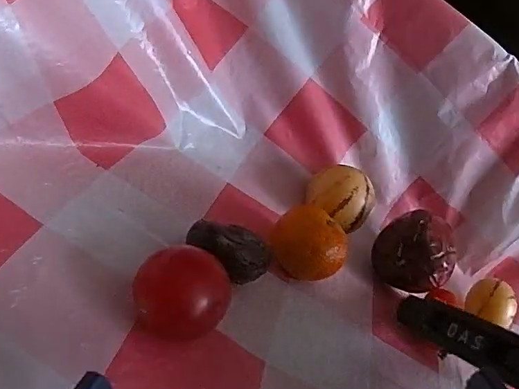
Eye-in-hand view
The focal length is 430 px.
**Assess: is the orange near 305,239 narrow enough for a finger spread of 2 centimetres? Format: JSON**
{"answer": false}

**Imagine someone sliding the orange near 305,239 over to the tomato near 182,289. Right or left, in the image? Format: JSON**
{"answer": "left"}

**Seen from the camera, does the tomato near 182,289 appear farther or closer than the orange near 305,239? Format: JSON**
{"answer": "closer"}

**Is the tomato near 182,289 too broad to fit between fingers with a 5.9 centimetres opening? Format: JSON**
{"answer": false}

